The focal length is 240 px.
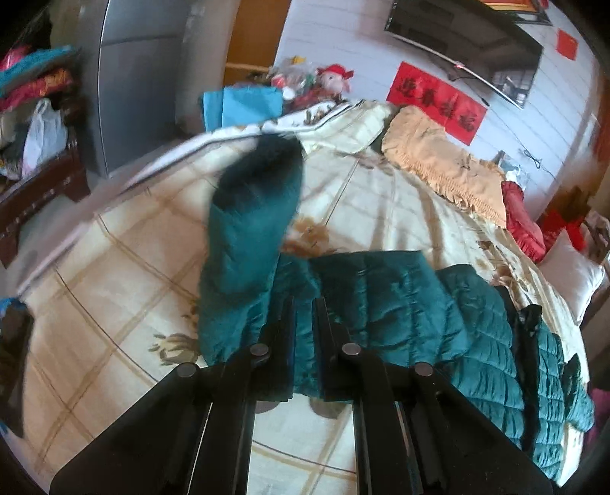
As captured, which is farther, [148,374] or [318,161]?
[318,161]

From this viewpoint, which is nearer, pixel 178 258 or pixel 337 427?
pixel 337 427

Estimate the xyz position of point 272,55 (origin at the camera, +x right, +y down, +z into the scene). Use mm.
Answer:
(-160, -1057, 948)

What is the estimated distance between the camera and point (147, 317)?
7.22 inches

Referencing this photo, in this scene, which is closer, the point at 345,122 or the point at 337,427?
the point at 337,427

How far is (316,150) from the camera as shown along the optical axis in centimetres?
55.5

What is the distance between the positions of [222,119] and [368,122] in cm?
54.0

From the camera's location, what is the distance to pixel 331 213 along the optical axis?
0.373 metres

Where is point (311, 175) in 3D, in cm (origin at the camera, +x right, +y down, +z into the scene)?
(1.9, -14.5, 44.7)

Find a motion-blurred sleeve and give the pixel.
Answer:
(252, 220)

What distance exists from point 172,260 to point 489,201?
106.9cm

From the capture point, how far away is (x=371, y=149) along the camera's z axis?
802 millimetres

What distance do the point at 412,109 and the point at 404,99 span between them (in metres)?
0.131

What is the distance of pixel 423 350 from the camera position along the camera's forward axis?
18.0cm

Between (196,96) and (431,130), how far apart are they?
1.447m

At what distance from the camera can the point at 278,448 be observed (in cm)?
13.7

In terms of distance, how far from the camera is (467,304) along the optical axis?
0.233m

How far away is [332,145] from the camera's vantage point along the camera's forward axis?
24.43 inches
